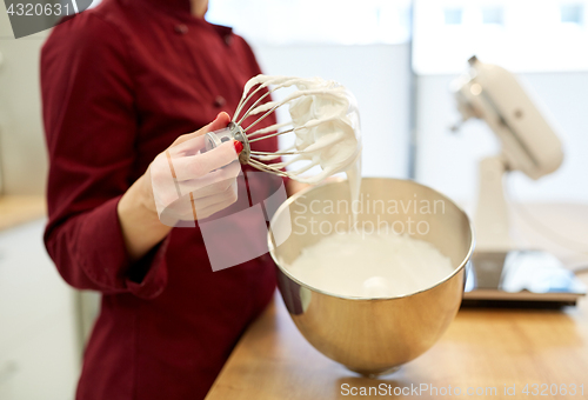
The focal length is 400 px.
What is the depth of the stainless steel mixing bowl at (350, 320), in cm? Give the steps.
Endpoints: (267, 244), (473, 244)
Actual size ≈ 23.1 cm
Size in the image = 473 - 267 = 206 px
Depth = focal length × actual size / size in the image = 400 × 23.1 / 206 = 44.9 cm
